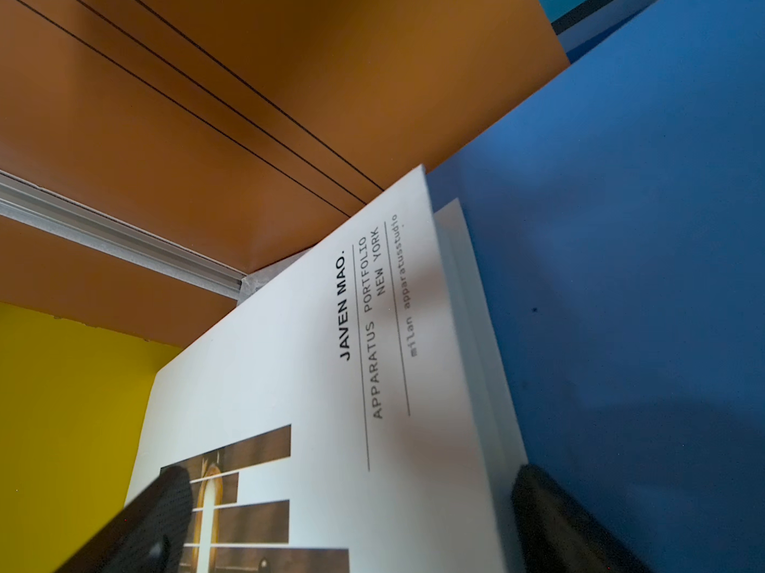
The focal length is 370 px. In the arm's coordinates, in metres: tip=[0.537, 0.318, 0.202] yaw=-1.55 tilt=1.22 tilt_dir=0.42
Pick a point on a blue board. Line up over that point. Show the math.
Blue board: at (671, 196)
Where the gripper would land: (394, 488)
Gap right in the image ≈ 0.086 m
Gap up in the image ≈ 0.058 m
Image right, in the arm's axes = (cos(yaw), sin(yaw)) = (cos(-1.55), sin(-1.55)) = (0.021, -1.000)
Image up, in the arm's axes = (-sin(yaw), cos(yaw)) = (1.000, 0.021)
Move = gap right × image right + gap up × image up = 0.086 × (0.021, -1.000) + 0.058 × (1.000, 0.021) = (0.060, -0.085) m
Target = tip + move = (0.537, 0.318) + (0.060, -0.085) = (0.597, 0.233) m
Distance to move = √(0.060² + (-0.085)²) = 0.104 m
Already lined up (within 0.02 m)? 0.104 ≥ 0.02, so no
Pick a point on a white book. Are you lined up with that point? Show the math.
White book: at (331, 411)
Where the gripper would land: (394, 488)
Gap right in the image ≈ -0.025 m
Gap up in the image ≈ 0.025 m
Image right, in the arm's axes = (cos(yaw), sin(yaw)) = (cos(-1.55), sin(-1.55)) = (0.021, -1.000)
Image up, in the arm's axes = (-sin(yaw), cos(yaw)) = (1.000, 0.021)
Move = gap right × image right + gap up × image up = -0.025 × (0.021, -1.000) + 0.025 × (1.000, 0.021) = (0.024, 0.026) m
Target = tip + move = (0.537, 0.318) + (0.024, 0.026) = (0.561, 0.344) m
Distance to move = √(0.024² + 0.026²) = 0.035 m
Lined up (within 0.02 m)? 0.035 ≥ 0.02, so no
